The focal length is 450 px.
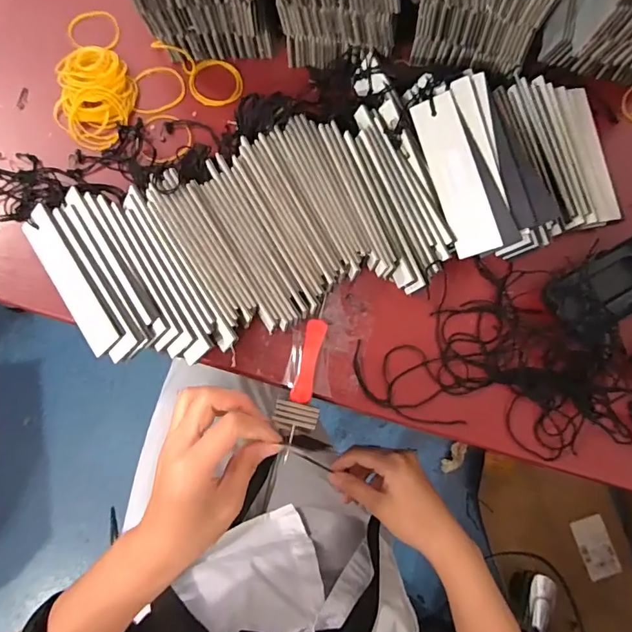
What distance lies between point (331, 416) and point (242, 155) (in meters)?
0.82

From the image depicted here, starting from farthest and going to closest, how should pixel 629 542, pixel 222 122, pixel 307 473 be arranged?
pixel 629 542, pixel 307 473, pixel 222 122

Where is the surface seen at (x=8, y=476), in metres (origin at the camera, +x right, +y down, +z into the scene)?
(-0.725, 0.376, 1.052)

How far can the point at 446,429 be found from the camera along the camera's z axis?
0.35 metres

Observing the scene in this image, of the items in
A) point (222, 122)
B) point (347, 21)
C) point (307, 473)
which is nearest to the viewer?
point (347, 21)

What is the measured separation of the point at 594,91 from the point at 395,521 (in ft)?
1.40

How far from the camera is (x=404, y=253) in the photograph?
339 millimetres

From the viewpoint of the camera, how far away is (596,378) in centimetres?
35.1

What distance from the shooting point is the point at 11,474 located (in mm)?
1053

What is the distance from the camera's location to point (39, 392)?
1080mm

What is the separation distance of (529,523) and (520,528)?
0.02 m

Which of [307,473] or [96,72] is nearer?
[96,72]

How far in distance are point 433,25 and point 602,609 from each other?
120.8 cm

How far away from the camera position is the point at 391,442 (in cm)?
105.8

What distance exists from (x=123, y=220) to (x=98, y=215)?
0.068 ft

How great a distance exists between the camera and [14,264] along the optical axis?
353mm

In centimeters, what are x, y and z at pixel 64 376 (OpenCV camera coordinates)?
(-61.5, 14.6, 108.7)

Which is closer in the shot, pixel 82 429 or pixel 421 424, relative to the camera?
pixel 421 424

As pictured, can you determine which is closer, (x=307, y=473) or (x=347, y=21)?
(x=347, y=21)

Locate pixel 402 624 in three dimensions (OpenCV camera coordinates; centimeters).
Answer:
(8.6, 30.9, 46.5)

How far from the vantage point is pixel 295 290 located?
1.084 feet

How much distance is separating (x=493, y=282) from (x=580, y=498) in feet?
2.97

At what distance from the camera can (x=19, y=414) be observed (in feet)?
3.51
